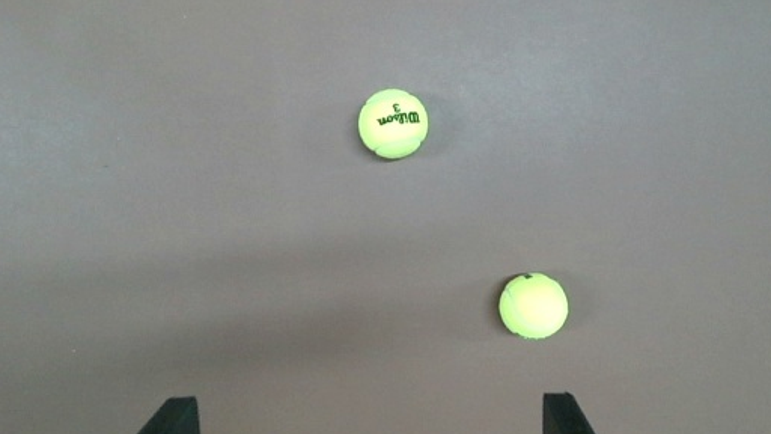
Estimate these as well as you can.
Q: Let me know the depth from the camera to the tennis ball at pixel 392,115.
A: 55cm
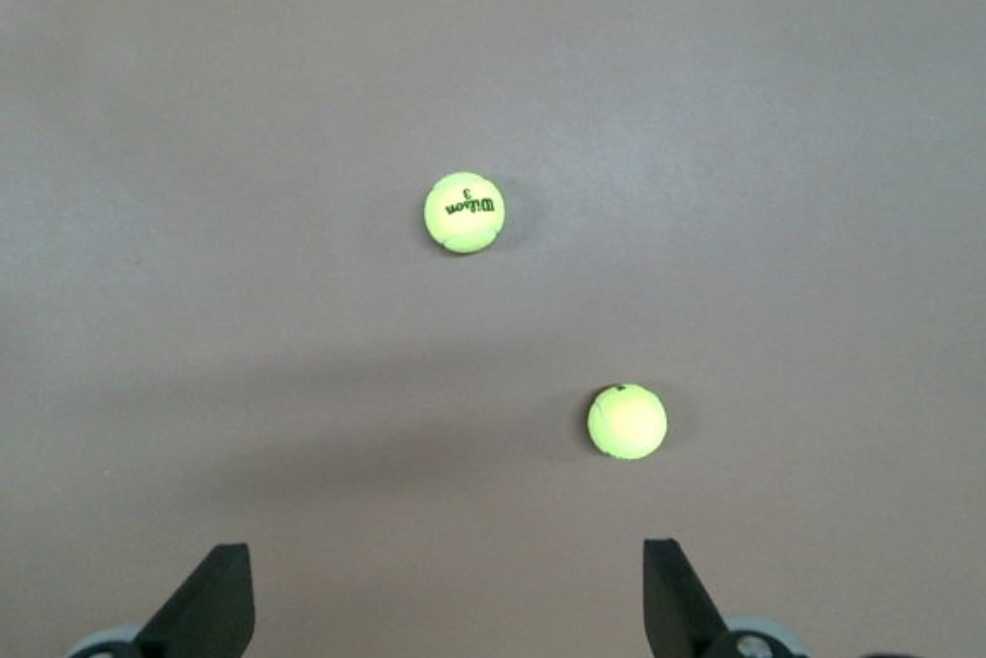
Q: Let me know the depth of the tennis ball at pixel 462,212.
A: 55cm
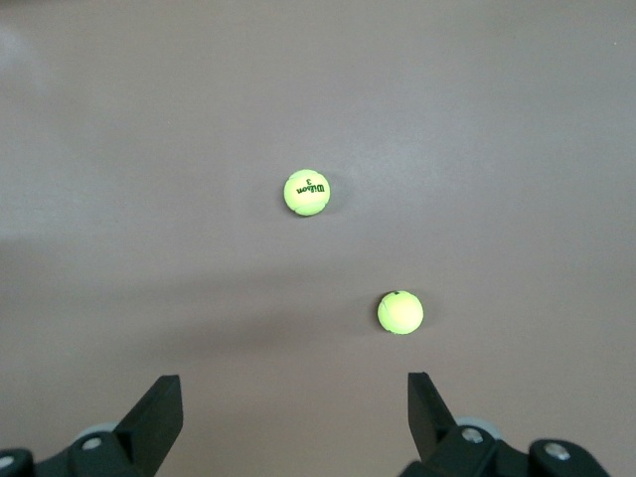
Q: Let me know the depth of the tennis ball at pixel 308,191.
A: 55cm
